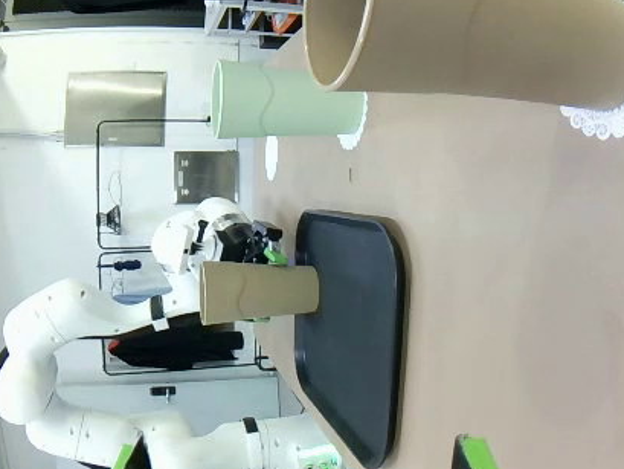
Input: Range to the spot at pixel [150, 177]? Reply in plain English.
Output: Judging by eye, the spot at pixel [150, 177] is 13.7 ft from the camera.
Input: Range to the spot at pixel [112, 0]? Reply in plain English.
Output: Judging by eye, the spot at pixel [112, 0] is 7.2 ft from the camera.
Input: Range to the spot at pixel [197, 14]? Reply in plain English.
Output: Judging by eye, the spot at pixel [197, 14] is 13.9 ft from the camera.
Input: Range to the spot at pixel [148, 153]? Reply in plain English.
Output: Judging by eye, the spot at pixel [148, 153] is 13.6 ft from the camera.
Input: Range to the spot at pixel [167, 381]? Reply in plain English.
Output: Judging by eye, the spot at pixel [167, 381] is 14.1 ft from the camera.
